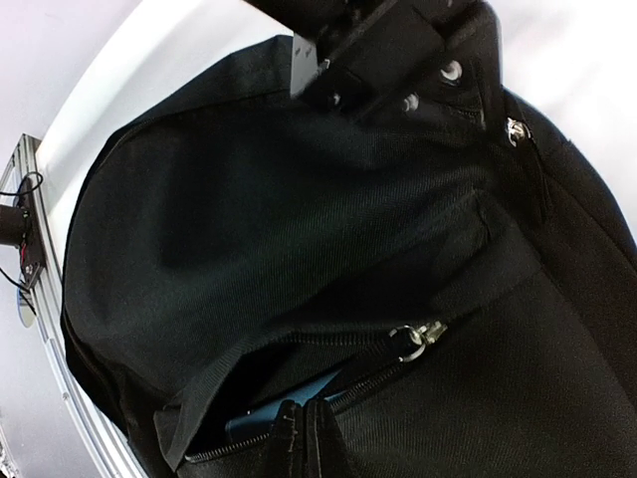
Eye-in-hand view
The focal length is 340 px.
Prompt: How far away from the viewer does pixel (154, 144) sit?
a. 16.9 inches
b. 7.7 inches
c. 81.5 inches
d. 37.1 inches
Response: b. 7.7 inches

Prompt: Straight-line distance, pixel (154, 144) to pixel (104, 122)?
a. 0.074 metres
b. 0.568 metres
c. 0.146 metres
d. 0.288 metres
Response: d. 0.288 metres

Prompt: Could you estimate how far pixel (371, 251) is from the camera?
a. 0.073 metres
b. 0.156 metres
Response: b. 0.156 metres

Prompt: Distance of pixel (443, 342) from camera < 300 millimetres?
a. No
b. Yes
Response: b. Yes

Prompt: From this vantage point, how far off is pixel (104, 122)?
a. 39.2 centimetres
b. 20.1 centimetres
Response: a. 39.2 centimetres

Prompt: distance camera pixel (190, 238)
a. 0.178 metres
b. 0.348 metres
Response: a. 0.178 metres

